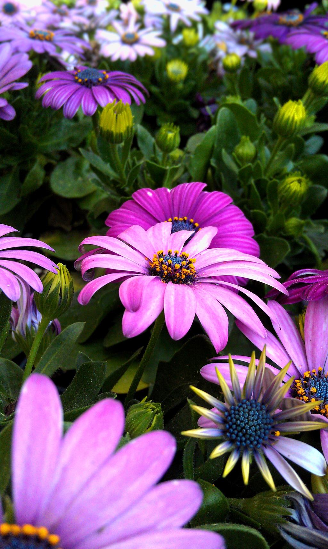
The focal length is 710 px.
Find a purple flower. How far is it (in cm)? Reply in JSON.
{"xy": [175, 280], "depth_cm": 23.9}
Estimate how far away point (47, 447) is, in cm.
16.9
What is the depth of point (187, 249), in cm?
25.2
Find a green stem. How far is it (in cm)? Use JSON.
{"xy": [146, 357], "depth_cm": 24.0}
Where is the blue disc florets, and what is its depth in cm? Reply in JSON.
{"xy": [248, 424], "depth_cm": 20.2}
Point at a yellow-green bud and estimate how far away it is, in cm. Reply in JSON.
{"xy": [55, 293], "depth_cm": 23.0}
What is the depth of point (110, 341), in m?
0.316
